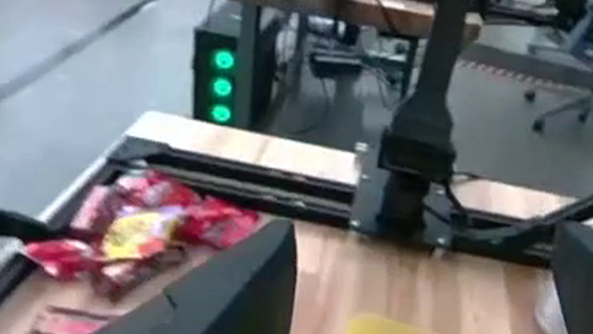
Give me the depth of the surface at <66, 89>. 284.6cm
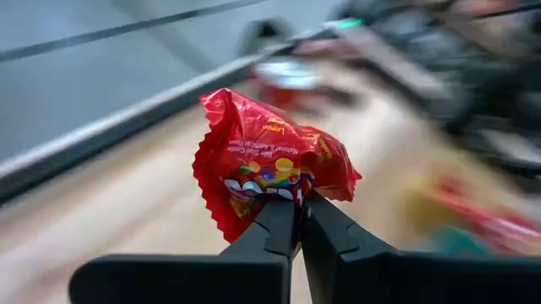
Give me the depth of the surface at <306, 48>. 56.4cm
